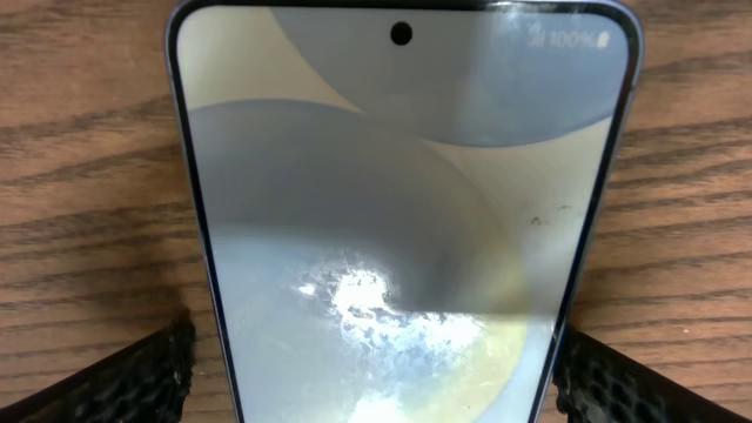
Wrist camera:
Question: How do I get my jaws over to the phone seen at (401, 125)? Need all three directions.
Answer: 0.2 inches to the right, then 2.2 inches up, then 0.2 inches back

